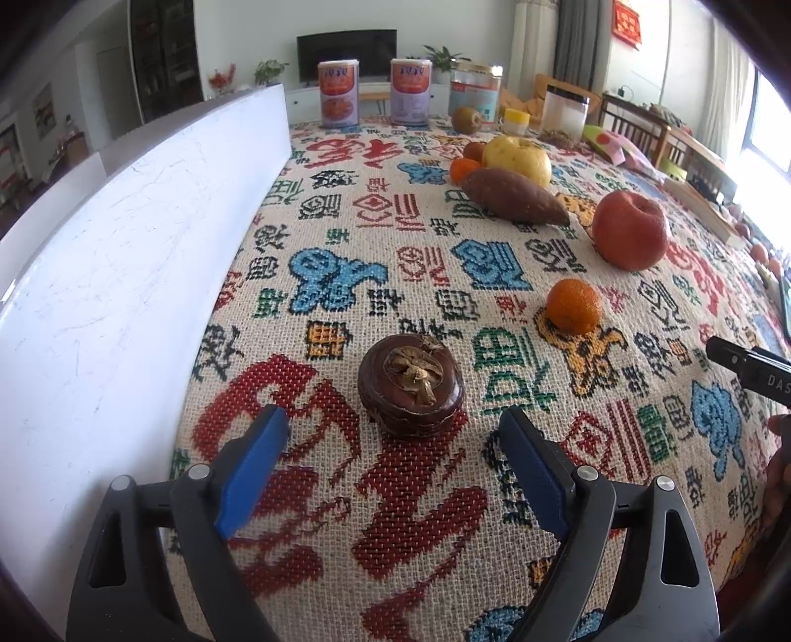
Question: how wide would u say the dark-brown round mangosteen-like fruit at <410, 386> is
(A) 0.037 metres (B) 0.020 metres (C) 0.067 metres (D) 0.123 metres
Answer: (A) 0.037 metres

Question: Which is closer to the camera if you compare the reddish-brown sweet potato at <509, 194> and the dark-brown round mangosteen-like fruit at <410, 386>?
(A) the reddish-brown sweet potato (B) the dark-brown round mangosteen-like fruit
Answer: (B) the dark-brown round mangosteen-like fruit

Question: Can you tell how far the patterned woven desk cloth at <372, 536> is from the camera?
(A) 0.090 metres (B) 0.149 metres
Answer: (A) 0.090 metres

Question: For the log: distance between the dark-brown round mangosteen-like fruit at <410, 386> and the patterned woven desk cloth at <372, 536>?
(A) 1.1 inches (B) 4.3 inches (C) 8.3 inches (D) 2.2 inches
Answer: (D) 2.2 inches

